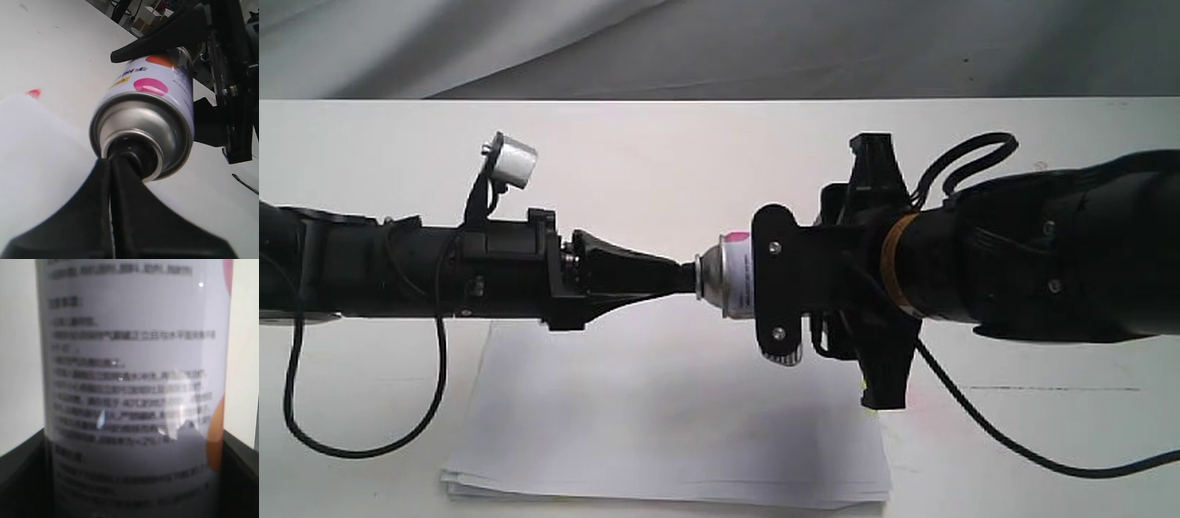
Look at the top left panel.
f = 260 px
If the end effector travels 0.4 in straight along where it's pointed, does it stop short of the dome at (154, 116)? Yes
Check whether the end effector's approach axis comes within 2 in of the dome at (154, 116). Yes
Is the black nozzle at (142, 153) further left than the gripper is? No
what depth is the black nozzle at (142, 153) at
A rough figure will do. 5 in
